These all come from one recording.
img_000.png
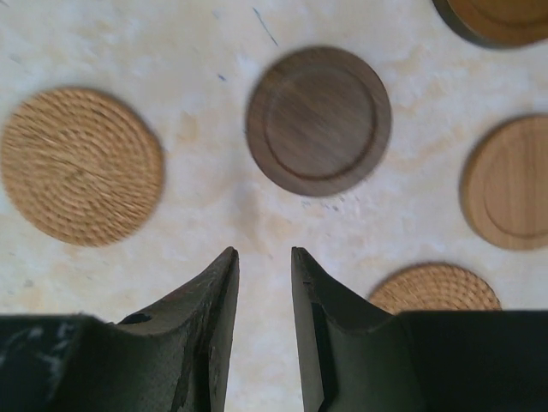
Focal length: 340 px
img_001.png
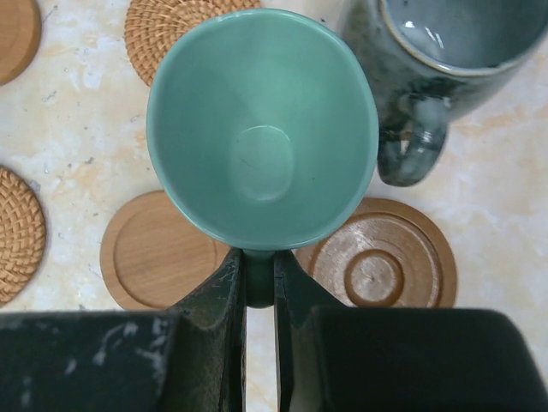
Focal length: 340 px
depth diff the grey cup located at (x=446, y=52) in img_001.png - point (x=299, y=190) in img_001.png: 4.8 centimeters
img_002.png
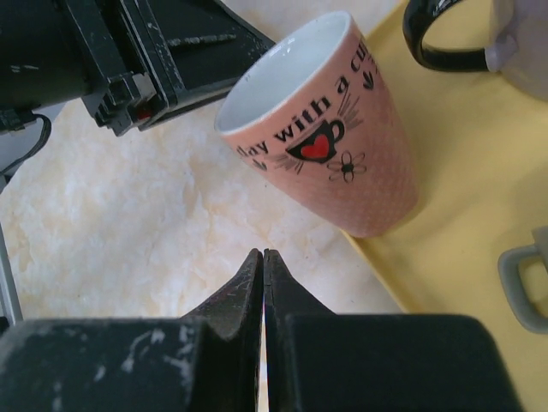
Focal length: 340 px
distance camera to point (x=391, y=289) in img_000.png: 23.2 centimeters
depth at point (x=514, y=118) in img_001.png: 23.3 centimeters
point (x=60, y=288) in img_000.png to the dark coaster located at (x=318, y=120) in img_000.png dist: 20.8 centimeters
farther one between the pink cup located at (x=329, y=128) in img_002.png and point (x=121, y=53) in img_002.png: Point (x=121, y=53) in img_002.png
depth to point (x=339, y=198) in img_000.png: 22.1 centimeters
